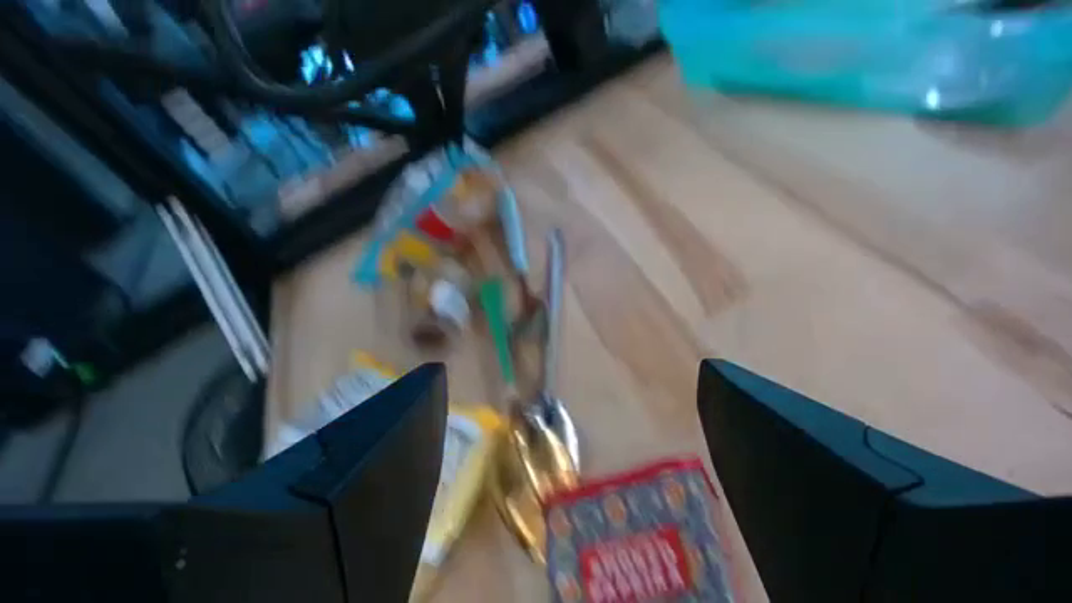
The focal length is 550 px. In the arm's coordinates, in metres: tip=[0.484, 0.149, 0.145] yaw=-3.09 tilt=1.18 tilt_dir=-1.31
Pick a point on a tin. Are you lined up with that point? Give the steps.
Tin: at (637, 536)
Spot straight below the gripper: (715, 559)
Offset right in the picture ≈ -0.024 m
Offset up in the picture ≈ 0.011 m
Picture right, in the arm's axes = (cos(yaw), sin(yaw)) = (cos(-3.09), sin(-3.09)) = (-0.999, -0.052)
Picture up, in the arm's axes = (-sin(yaw), cos(yaw)) = (0.052, -0.999)
Move = offset right * picture right + offset up * picture up = -0.024 * (-0.999, -0.052) + 0.011 * (0.052, -0.999) = (0.025, -0.010) m
Target = tip + move = (0.484, 0.149) + (0.025, -0.010) = (0.509, 0.139) m
Length of the move = sqrt(0.025^2 + (-0.010)^2) = 0.027 m
Lined up (within 0.02 m)? 0.027 >= 0.02, so no
